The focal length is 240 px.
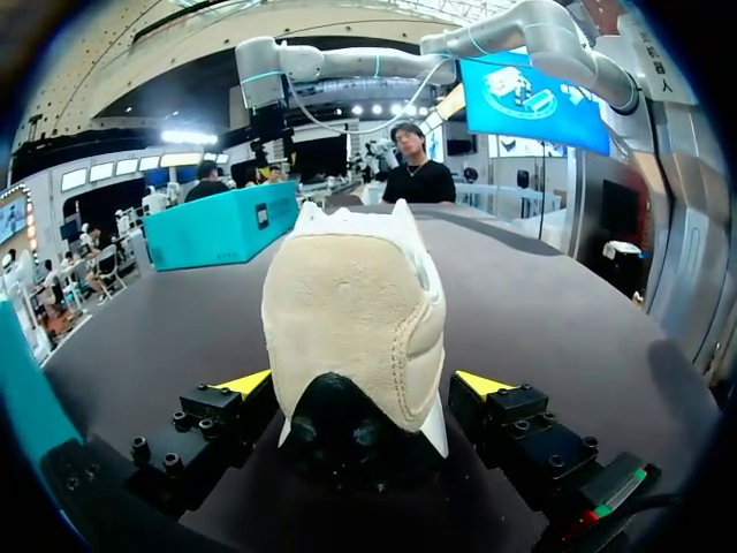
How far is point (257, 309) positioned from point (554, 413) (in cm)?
30.5

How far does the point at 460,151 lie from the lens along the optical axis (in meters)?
5.145

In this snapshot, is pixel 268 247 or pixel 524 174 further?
pixel 524 174

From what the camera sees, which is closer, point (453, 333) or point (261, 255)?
point (453, 333)

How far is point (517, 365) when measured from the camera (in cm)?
15.9

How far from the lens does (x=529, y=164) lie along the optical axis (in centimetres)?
288.2

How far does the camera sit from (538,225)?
1.574m

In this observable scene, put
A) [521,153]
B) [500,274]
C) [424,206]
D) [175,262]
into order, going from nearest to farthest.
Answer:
[500,274], [175,262], [424,206], [521,153]

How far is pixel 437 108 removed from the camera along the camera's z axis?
5.124m

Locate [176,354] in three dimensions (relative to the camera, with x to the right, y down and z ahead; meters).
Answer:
(-0.195, 0.074, 0.188)

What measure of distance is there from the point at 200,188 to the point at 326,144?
16.176ft

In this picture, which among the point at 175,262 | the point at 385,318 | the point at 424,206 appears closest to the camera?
the point at 385,318

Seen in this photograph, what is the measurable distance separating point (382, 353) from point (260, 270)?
36.4 centimetres

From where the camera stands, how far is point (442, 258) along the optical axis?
0.377 m

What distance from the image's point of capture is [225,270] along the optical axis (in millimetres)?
401

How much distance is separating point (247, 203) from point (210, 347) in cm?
31.7

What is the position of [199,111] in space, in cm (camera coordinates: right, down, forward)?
(-407.1, -419.5, 378.5)

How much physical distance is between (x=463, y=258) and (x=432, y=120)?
6901 millimetres

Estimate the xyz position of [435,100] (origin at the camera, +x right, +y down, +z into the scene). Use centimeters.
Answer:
(186.6, -484.5, 498.6)

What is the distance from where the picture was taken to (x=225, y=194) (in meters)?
0.364

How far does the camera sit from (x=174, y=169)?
164.75 inches

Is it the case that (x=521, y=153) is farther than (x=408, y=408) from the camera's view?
Yes

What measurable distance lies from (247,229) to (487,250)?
17.84 inches
